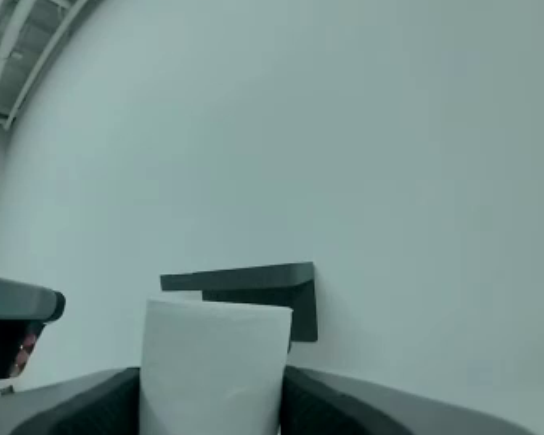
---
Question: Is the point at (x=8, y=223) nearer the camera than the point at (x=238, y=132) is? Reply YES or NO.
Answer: NO

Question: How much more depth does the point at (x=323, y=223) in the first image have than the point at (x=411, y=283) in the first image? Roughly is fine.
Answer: 50 millimetres

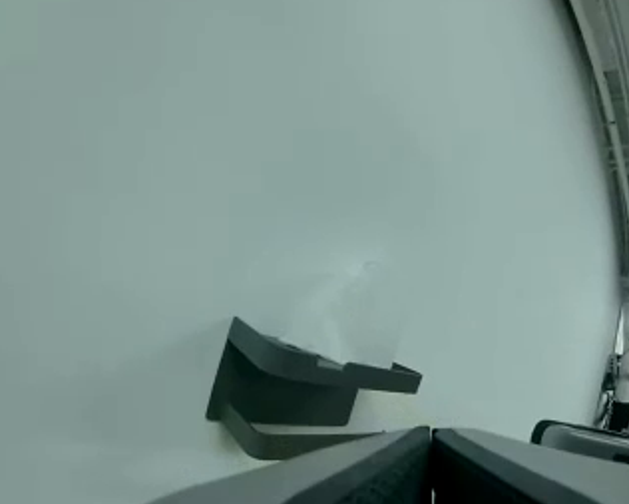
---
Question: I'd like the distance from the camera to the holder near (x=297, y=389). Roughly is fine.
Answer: 302 millimetres

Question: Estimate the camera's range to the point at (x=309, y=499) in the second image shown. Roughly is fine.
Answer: 63 millimetres

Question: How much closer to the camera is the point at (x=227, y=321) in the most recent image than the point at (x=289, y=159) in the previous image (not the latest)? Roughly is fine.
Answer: 58 millimetres

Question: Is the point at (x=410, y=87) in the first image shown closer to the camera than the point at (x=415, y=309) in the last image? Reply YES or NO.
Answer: YES

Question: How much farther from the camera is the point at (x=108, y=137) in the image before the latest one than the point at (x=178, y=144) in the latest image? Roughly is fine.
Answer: 294 millimetres

